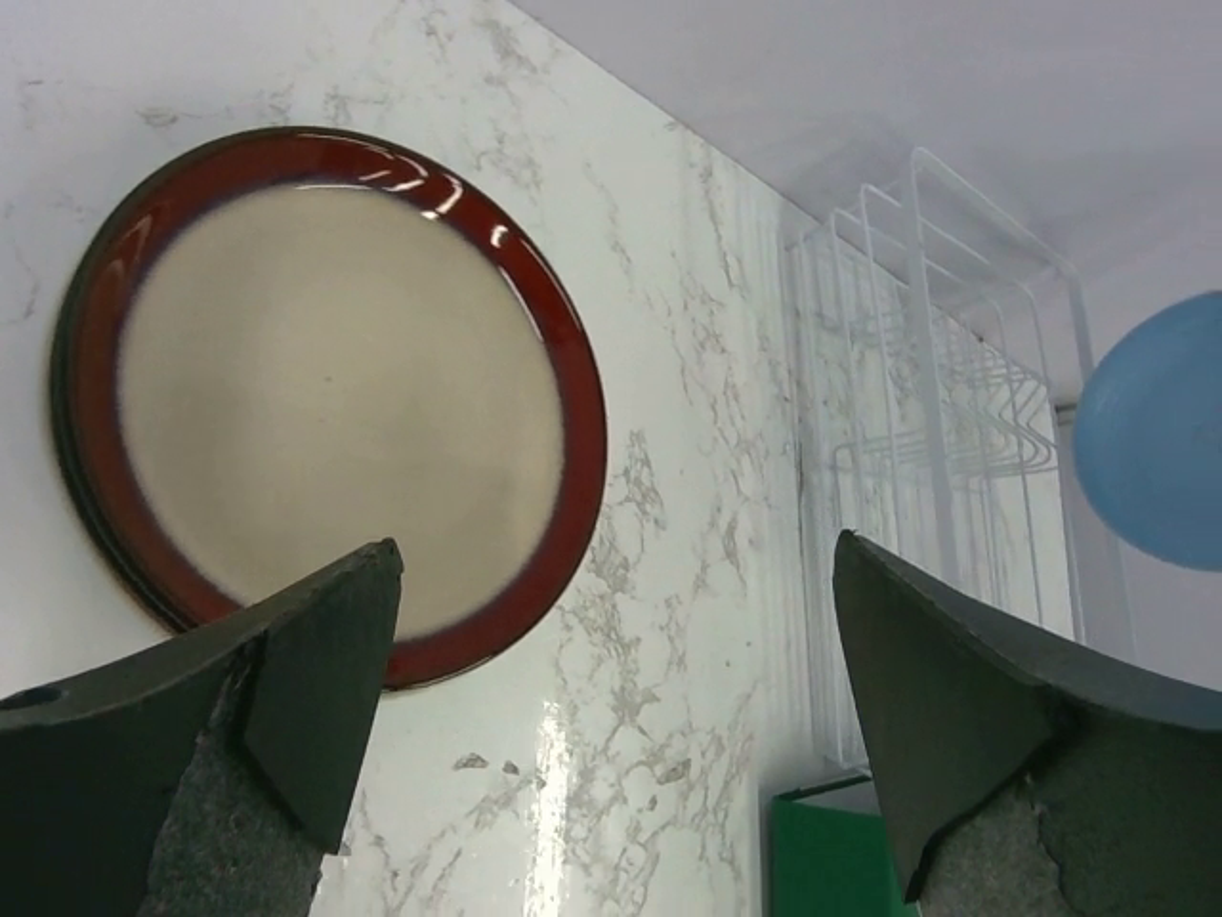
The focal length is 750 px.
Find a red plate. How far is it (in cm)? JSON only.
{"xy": [235, 167], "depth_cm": 24.7}
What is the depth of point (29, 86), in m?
0.25
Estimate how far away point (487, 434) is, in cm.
32.0
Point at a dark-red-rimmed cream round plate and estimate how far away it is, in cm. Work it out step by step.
Position in the image: (319, 354)
Edges: (60, 324), (603, 474)
Size in pixels = √((603 - 60)² + (474 - 324)²) = 563 px
Actual size ≈ 20.2 cm
Depth = focal length × actual size / size in pixels = 750 × 20.2 / 563 = 26.9 cm
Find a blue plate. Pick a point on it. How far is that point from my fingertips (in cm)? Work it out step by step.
Where the fingertips would meet: pixel (613, 555), depth ≈ 14.9 cm
Blue plate: pixel (1148, 428), depth ≈ 52.9 cm
Ahead = object depth - fingertip depth = 52.9 - 14.9 = 38.0 cm
Right of the fingertips ≈ 37.8 cm
Down from the fingertips ≈ -4.2 cm
Total distance = √(ahead² + right² + down²) = √(38.0² + 37.8² + (-4.2)²) = 53.8 cm
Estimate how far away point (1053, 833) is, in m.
0.07
